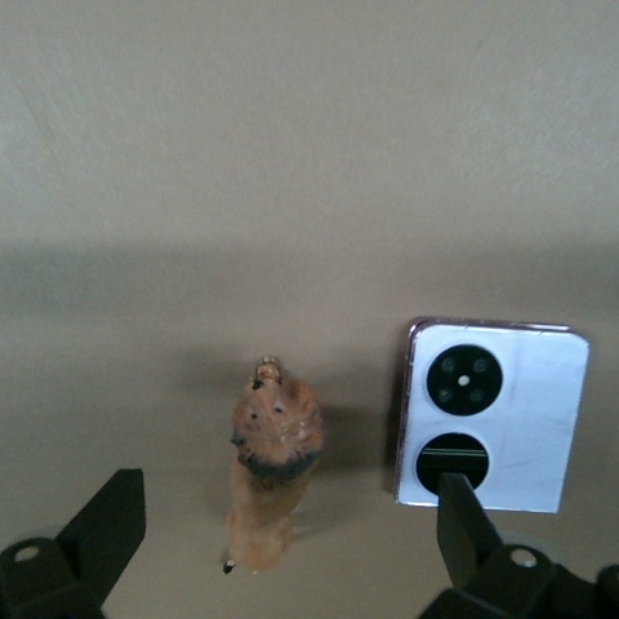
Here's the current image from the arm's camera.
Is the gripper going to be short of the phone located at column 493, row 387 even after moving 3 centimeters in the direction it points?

yes

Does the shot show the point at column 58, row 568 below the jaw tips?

Yes.

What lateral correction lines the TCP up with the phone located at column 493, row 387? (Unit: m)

About 0.08 meters to the right.

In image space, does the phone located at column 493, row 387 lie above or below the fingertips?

In the image, the phone located at column 493, row 387 is above the fingertips.

